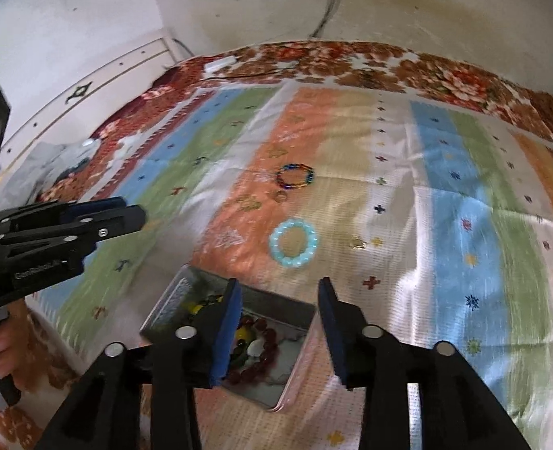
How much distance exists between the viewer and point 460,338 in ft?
0.641

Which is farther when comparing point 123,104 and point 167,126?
point 123,104

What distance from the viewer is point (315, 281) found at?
27.7 cm

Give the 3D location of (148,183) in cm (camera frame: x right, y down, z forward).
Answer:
(-26.2, -8.4, 45.3)

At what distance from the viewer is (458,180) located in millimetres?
339

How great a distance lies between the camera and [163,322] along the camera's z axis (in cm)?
21.4

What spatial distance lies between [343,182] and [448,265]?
200mm

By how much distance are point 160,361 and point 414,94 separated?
0.820 m

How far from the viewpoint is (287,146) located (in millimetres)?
465

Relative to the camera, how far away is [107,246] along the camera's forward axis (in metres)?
0.350

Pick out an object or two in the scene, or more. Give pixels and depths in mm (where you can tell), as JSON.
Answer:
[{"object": "light blue bead bracelet", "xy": [293, 244]}, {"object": "white cabinet", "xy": [83, 84]}, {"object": "small gold ring", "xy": [280, 196]}, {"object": "striped cloth", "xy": [466, 245], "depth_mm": 264}, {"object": "metal tin", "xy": [284, 306], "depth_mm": 206}, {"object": "multicoloured bead bracelet", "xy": [295, 176]}]

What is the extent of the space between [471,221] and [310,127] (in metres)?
0.368

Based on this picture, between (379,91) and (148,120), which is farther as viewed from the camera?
(148,120)

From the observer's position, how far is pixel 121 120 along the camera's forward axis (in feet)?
2.407

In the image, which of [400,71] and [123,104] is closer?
[400,71]

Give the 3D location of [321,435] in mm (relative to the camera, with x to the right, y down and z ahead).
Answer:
(38, 186, 158)

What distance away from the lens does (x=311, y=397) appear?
7.38 inches

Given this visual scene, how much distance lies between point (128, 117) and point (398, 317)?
0.985 m
